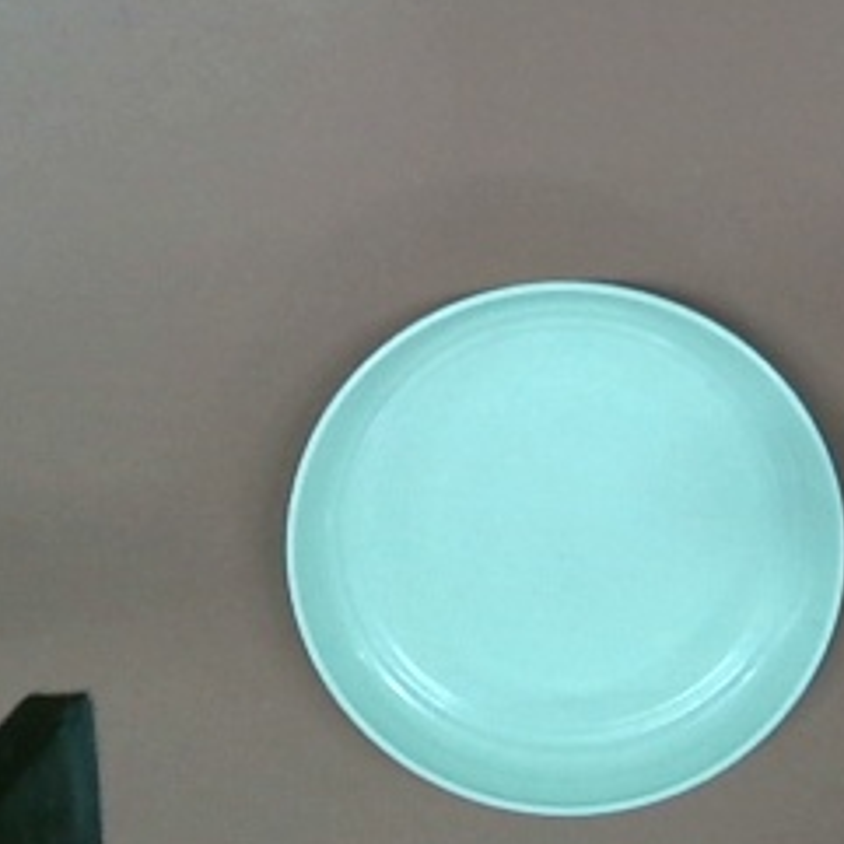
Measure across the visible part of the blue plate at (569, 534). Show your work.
Actual size ~ 19.8 cm
Edges: (567, 285), (567, 814)
Apparent size = 814 - 285 = 529 px
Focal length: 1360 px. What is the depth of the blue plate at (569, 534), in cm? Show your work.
Depth = focal length * actual size / apparent size = 1360 * 19.8 / 529 = 50.9 cm
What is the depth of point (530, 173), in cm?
48.6
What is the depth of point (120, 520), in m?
0.506
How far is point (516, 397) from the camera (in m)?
0.493
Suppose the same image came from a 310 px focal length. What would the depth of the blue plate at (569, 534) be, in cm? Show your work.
Depth = focal length * actual size / apparent size = 310 * 19.8 / 529 = 11.6 cm
